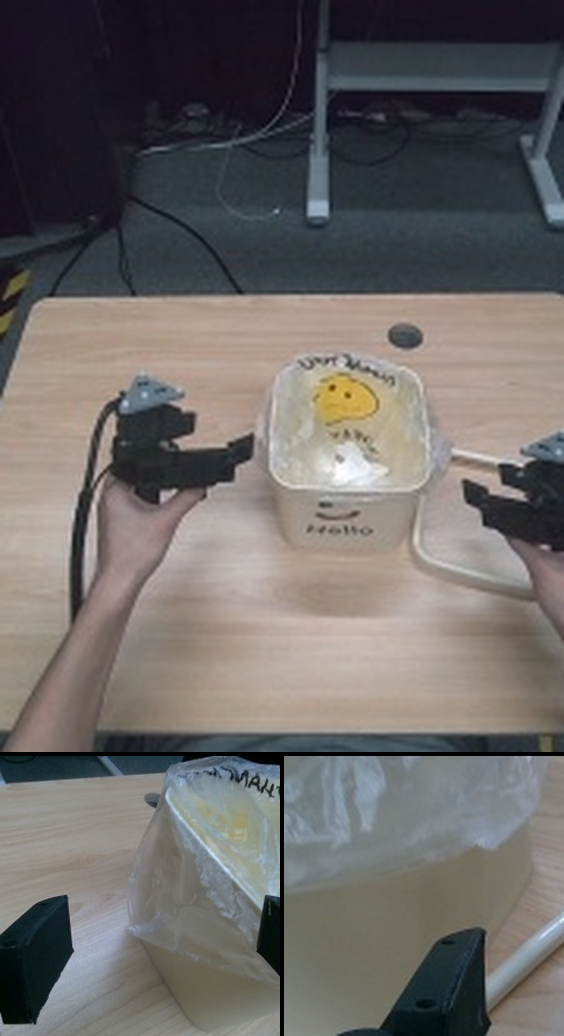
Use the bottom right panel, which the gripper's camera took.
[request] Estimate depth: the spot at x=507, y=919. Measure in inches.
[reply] Approx. 8.8 inches.
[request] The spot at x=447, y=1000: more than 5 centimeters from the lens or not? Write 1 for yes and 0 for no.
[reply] 1
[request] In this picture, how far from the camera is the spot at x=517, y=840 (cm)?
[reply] Approx. 21.1 centimeters.
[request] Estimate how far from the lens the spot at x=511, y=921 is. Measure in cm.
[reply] Approx. 22.1 centimeters.
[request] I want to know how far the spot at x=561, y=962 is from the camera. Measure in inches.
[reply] Approx. 7.9 inches.
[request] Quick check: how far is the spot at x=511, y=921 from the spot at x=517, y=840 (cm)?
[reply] Approx. 3.9 centimeters.
